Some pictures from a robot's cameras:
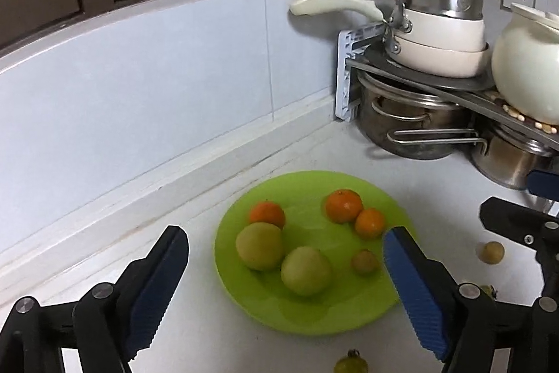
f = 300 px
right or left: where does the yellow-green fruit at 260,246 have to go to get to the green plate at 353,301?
right
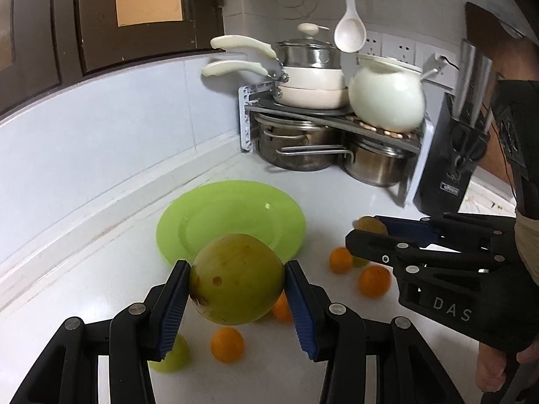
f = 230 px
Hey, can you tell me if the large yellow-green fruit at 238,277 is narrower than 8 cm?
yes
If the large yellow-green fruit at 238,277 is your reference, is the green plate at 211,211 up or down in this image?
up
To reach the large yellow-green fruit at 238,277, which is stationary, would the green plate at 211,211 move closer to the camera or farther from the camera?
closer
